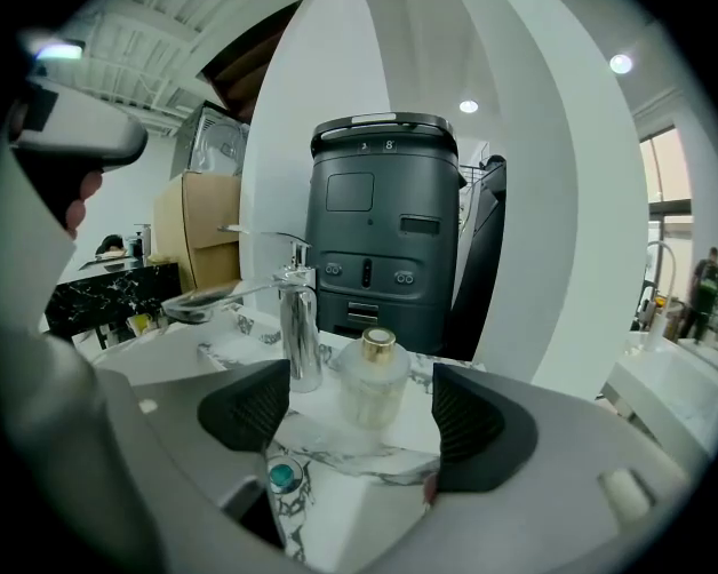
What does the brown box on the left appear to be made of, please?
Cardboard
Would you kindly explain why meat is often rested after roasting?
Resting lets the juices settle back into the meat, so less is lost when it is sliced.
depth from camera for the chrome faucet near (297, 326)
0.17 meters
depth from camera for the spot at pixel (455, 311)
0.80 meters
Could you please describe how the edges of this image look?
The corners are dark and the view is curved, as if taken through a fisheye lens.
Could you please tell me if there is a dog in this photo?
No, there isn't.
